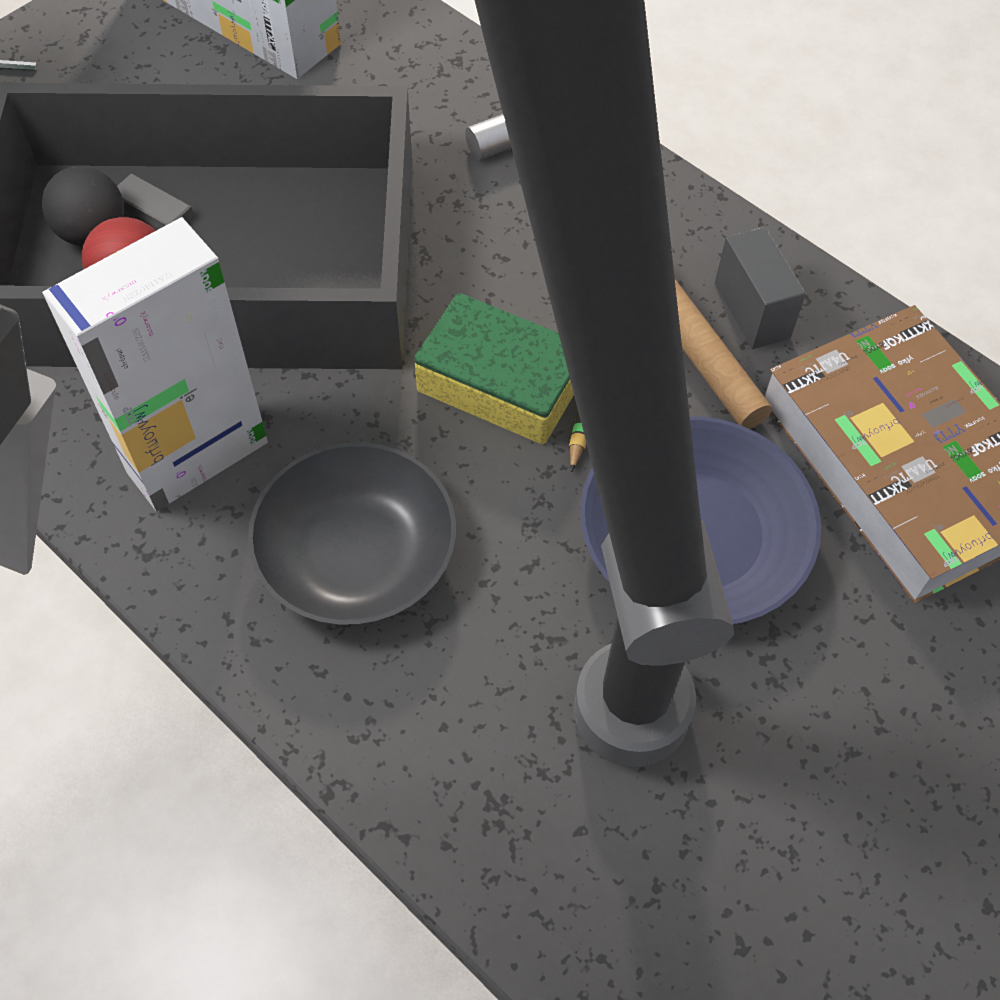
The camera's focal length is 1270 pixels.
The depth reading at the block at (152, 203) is 0.94 m.
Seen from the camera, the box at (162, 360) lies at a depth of 0.73 m.
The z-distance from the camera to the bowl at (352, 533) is 0.82 m.
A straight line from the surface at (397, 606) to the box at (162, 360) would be 0.20 m long.
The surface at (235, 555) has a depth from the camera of 0.82 m.
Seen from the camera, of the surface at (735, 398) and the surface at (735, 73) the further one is the surface at (735, 73).
